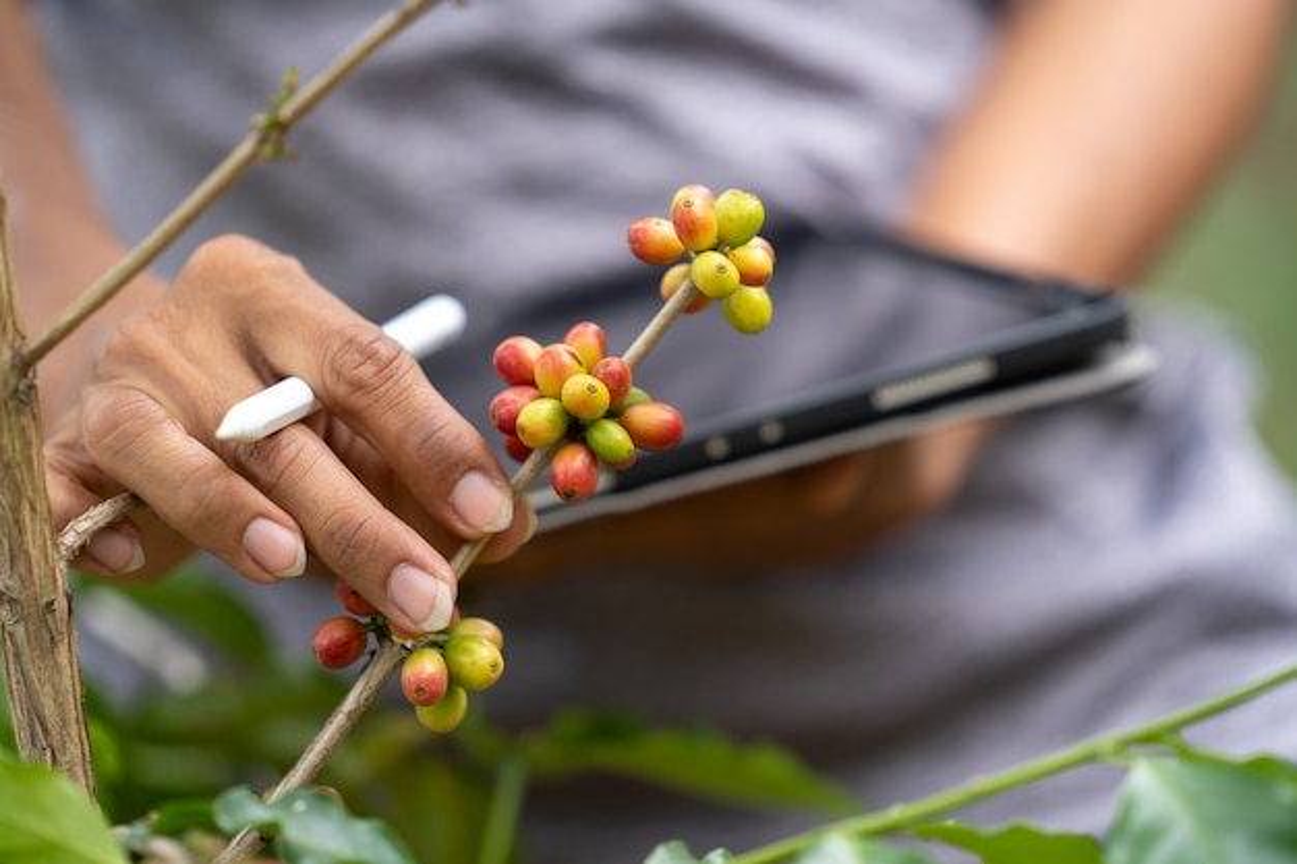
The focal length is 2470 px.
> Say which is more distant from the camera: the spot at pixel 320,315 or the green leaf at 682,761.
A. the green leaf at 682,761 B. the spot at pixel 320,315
A
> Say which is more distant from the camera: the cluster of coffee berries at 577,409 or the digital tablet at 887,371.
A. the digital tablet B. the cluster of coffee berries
A
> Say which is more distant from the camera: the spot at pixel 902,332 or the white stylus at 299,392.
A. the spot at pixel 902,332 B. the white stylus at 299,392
A
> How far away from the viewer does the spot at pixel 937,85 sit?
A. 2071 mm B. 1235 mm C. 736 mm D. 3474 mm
B
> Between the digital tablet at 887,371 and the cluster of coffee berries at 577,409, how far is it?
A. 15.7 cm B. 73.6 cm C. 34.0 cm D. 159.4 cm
C
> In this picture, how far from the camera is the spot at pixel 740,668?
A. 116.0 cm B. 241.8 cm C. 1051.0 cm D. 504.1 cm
A
